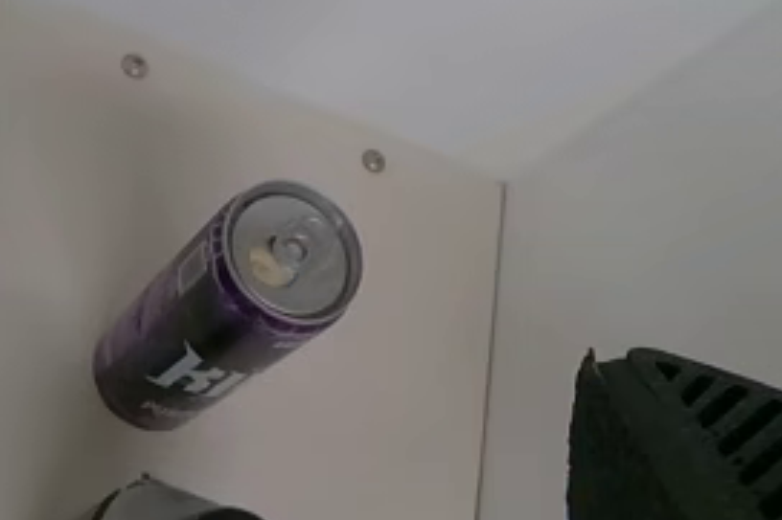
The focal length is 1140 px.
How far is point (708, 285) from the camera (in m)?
0.467
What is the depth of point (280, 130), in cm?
60.1
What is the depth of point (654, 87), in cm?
54.9
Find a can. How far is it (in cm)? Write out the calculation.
Pixel: (222, 305)
Edges: (173, 260), (279, 361)
Span in the image = √((279 - 173)² + (361 - 260)²) = 146 px
Real span ≈ 5.4 cm
Distance = focal length · real span / span in the image = 1140 · 5.4 / 146 = 42.2 cm
